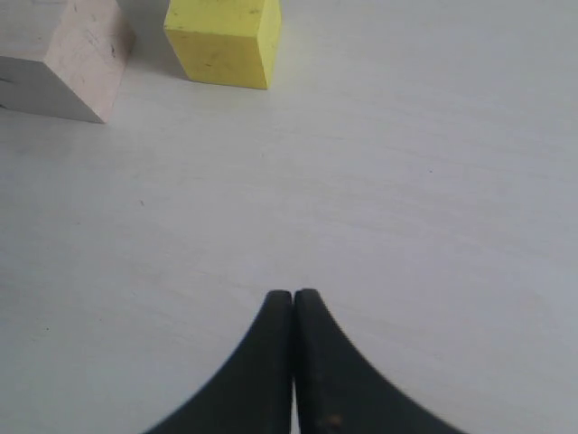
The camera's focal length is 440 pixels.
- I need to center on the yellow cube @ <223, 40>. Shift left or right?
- Left
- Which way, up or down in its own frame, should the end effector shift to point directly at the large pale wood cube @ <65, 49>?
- Up
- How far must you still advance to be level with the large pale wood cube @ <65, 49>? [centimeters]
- 18.5 centimeters
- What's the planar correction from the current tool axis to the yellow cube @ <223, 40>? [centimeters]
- 3.9 centimeters left, 6.9 centimeters up
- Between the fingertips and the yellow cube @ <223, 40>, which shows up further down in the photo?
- The fingertips
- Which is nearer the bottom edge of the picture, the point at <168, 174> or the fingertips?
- The fingertips
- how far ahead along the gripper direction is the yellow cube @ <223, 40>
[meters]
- 0.196 meters
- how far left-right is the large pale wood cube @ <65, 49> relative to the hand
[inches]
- 5.2 inches left
